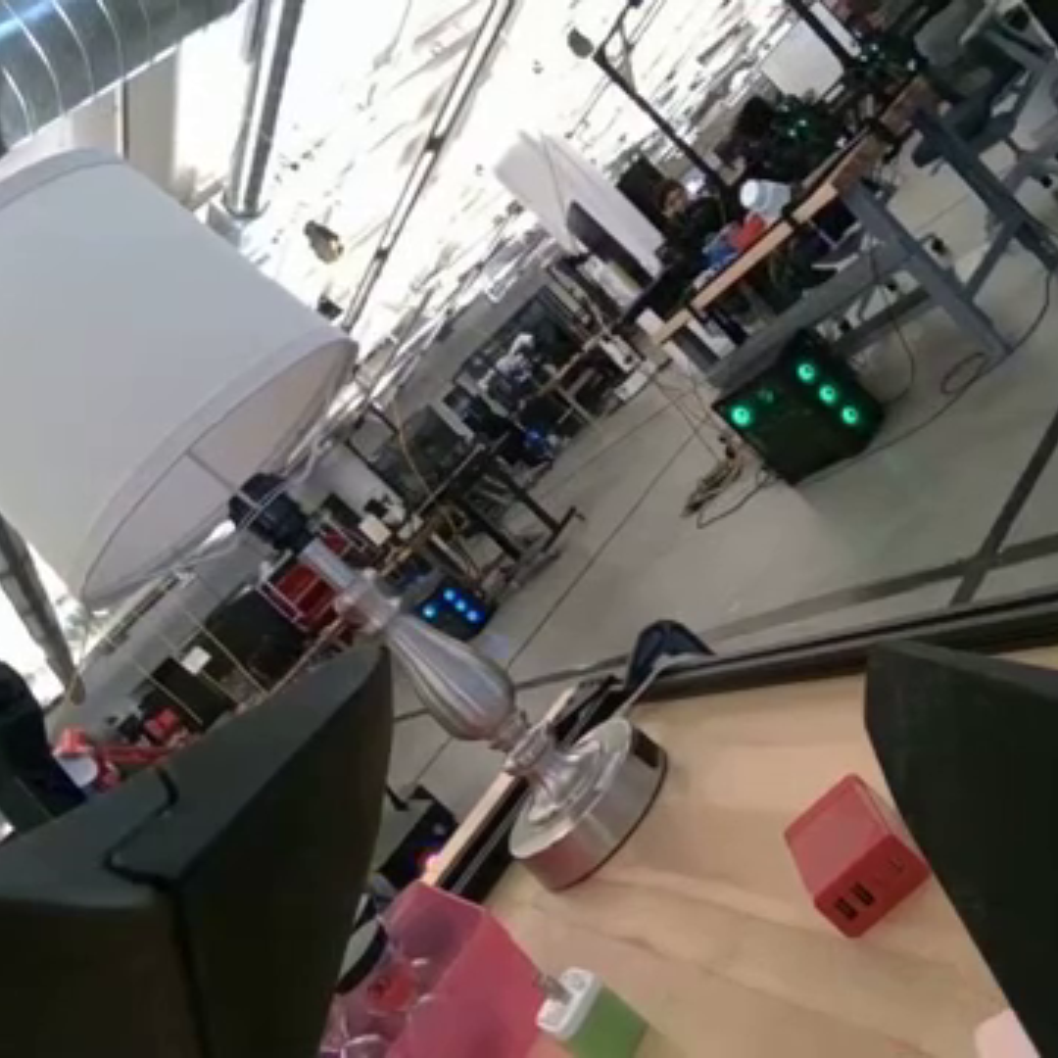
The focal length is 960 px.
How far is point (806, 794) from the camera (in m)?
0.507
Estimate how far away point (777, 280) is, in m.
3.405
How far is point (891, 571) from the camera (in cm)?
261.1
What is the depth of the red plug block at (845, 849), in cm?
40.1
